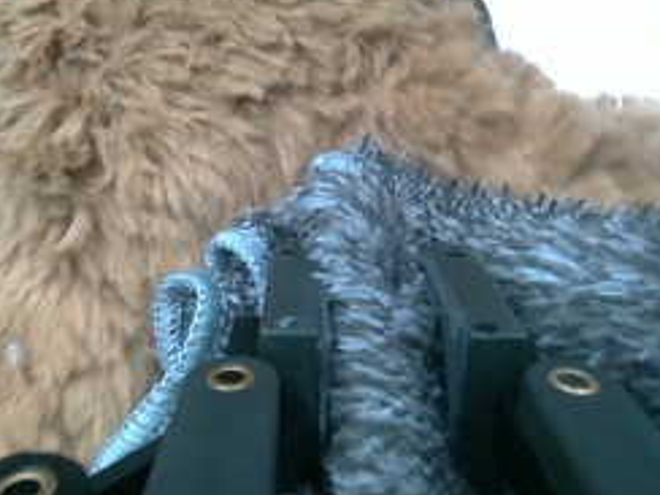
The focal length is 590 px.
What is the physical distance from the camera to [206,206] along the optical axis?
0.143m

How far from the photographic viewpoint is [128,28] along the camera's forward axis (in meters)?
0.142

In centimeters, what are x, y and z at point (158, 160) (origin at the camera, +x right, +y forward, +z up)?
(-4.2, 14.0, 2.1)

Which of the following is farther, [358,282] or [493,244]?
[493,244]

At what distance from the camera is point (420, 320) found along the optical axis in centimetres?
9.0

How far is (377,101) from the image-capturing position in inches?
6.00

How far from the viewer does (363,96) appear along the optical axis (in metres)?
0.153

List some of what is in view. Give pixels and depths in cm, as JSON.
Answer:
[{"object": "bear", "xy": [182, 120], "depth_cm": 14.3}, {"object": "cloth", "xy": [601, 282], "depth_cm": 10.1}]

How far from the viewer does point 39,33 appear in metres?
0.134

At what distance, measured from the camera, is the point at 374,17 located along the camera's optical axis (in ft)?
0.498

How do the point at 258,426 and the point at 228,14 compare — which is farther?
the point at 228,14

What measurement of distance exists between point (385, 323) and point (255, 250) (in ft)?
0.098

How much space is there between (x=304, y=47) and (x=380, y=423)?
105 millimetres

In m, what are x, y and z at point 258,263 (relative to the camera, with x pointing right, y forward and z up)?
(-0.013, 0.103, -0.003)

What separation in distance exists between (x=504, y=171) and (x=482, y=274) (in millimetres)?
60

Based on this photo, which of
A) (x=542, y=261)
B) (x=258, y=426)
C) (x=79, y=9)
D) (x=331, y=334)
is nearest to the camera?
(x=258, y=426)

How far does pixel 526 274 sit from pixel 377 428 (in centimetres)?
4.5

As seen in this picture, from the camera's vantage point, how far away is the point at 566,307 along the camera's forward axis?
0.099 m
